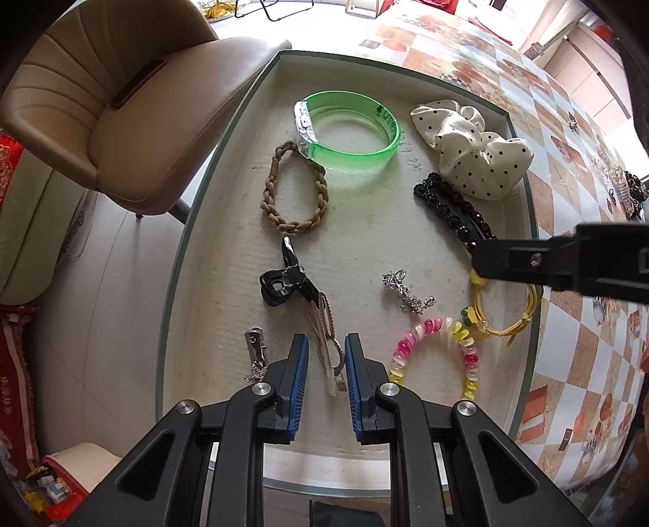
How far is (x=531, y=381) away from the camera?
106mm

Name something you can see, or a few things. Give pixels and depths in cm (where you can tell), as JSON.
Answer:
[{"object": "green bangle", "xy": [349, 138]}, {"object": "yellow cord bracelet", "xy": [503, 320]}, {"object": "toothed beige clip", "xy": [327, 337], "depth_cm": 13.4}, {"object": "tray floor", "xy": [410, 160], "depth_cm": 15.9}]

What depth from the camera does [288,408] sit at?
72 mm

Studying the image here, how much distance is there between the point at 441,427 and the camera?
0.207 feet

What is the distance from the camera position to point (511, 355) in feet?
0.424

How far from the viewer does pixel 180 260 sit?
11.2 centimetres

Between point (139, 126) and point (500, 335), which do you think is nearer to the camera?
point (500, 335)

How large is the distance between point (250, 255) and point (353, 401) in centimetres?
10.0

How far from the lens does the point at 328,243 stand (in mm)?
145

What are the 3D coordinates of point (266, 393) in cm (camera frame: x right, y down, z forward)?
(-2.0, 3.8, 7.5)

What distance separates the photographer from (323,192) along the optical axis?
145 millimetres

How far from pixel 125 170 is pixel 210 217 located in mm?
344

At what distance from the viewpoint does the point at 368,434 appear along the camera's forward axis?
0.215 feet

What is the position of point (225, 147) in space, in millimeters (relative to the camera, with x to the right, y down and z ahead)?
(-61, -77, 126)

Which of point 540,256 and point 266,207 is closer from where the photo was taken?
point 540,256

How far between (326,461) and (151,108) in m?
0.580

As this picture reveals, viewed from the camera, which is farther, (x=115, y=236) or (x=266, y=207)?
(x=115, y=236)

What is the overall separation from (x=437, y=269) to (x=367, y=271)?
46 millimetres
